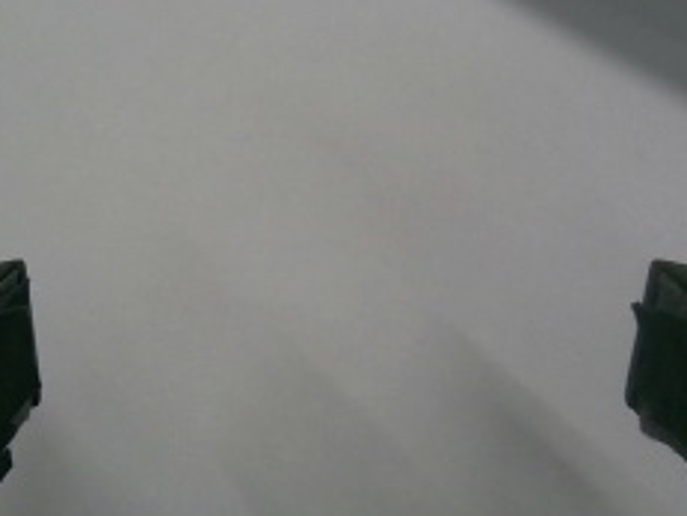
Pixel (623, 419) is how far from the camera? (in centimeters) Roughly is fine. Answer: 13 cm.
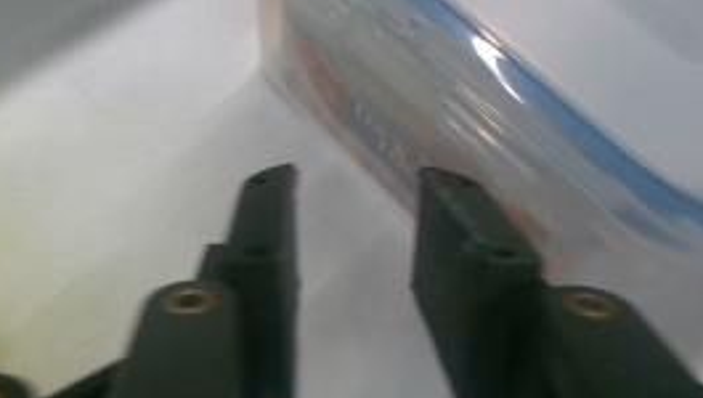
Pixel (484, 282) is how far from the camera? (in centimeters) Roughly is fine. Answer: 8 cm.
